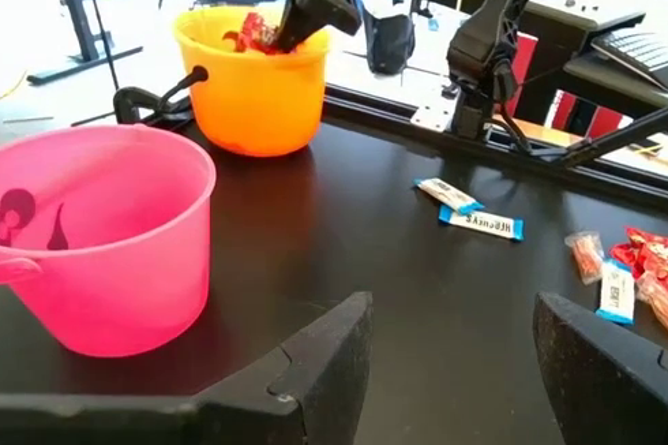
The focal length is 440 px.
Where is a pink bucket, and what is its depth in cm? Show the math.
Position in the image: (85, 198)
Edges: (87, 127), (87, 354)
Size in pixels = 354 − 127 = 227 px
Physical size ≈ 16.5 cm
Depth = focal length × physical size / size in pixels = 440 × 16.5 / 227 = 32.0 cm
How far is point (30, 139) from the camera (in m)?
0.301
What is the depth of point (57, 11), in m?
2.939
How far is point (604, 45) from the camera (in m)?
0.857
